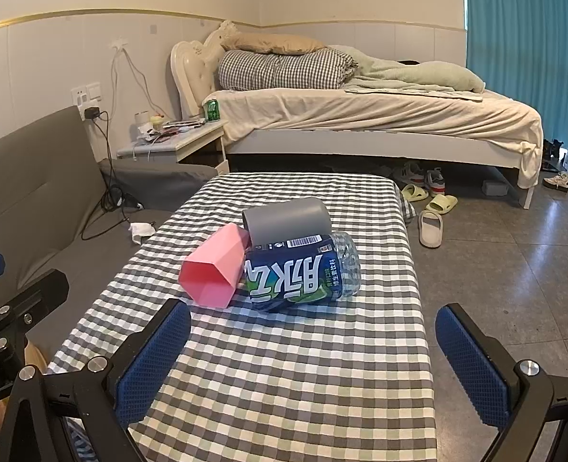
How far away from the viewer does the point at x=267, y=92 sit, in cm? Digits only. 149.5
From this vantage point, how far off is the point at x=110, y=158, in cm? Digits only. 100.0
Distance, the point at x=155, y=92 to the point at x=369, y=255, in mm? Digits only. 1553
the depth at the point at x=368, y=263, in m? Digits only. 0.355
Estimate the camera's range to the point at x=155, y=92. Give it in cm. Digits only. 140.6
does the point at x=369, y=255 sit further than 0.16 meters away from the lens Yes.
